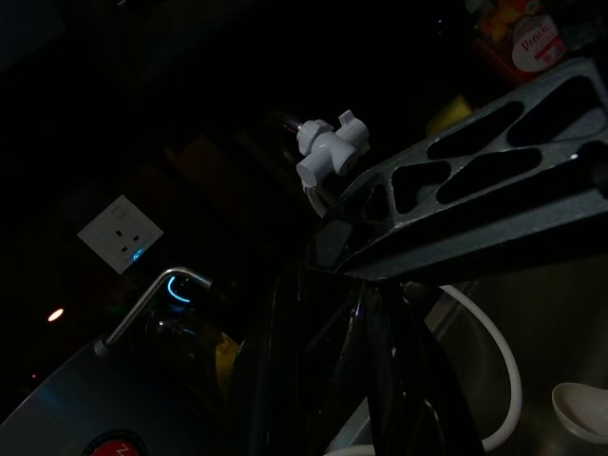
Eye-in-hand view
Is the spot at pixel (378, 172) set back farther from the camera than the spot at pixel (112, 256)?
No
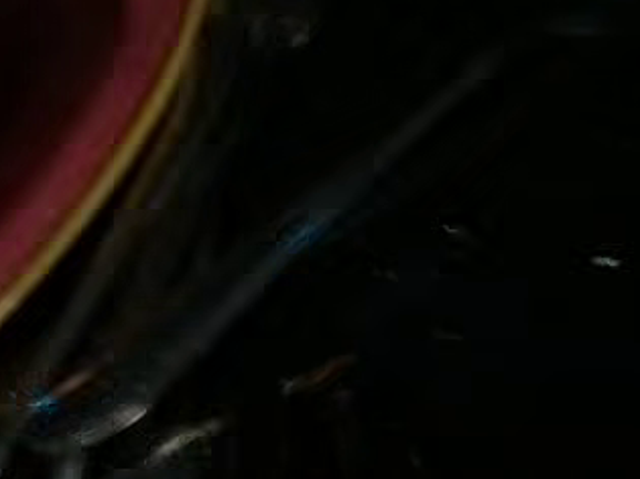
Is the spot at pixel (72, 96) set back farther from the camera than the spot at pixel (171, 435)?
Yes
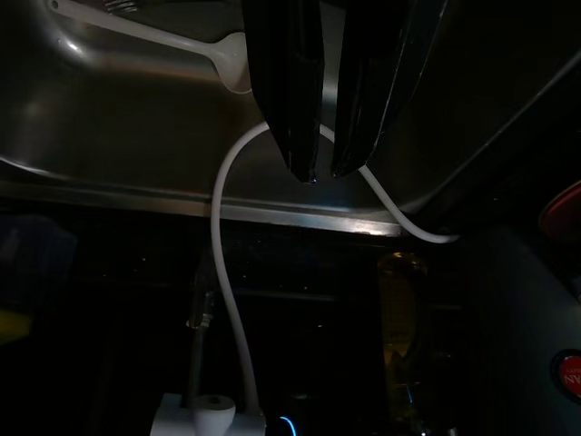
Is the spot at pixel (571, 64) set back farther from the camera than the spot at pixel (216, 117)?
No
